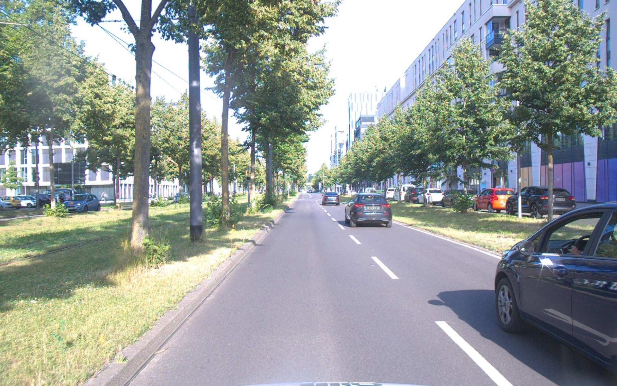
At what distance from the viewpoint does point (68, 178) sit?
52.2m

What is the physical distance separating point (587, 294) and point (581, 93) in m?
16.0

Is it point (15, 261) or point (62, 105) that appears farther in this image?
point (62, 105)

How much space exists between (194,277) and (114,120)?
1021 inches

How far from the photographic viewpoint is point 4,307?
21.5 feet

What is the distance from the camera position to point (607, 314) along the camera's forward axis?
387cm

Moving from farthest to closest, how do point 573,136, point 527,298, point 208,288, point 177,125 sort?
point 177,125
point 573,136
point 208,288
point 527,298

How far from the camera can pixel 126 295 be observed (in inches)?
279

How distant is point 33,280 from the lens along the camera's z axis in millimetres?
8743

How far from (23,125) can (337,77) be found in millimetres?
17247

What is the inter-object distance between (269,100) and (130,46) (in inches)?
733

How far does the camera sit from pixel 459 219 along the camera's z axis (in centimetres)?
2415

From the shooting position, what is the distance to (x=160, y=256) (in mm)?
8834

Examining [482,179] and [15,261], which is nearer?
[15,261]

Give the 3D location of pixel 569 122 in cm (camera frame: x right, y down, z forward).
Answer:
(880, -222, 1781)

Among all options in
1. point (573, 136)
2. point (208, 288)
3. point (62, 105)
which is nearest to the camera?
point (208, 288)

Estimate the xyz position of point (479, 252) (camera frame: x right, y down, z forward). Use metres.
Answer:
(4.10, 1.46, 12.81)

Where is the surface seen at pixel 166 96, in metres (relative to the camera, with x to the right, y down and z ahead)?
(-13.76, -8.28, 48.53)

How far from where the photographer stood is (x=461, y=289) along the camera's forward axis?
815 centimetres

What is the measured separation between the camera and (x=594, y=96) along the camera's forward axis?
57.9 ft

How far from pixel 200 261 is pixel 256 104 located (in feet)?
57.1

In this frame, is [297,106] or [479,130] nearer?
[297,106]

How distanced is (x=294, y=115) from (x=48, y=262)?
16757mm
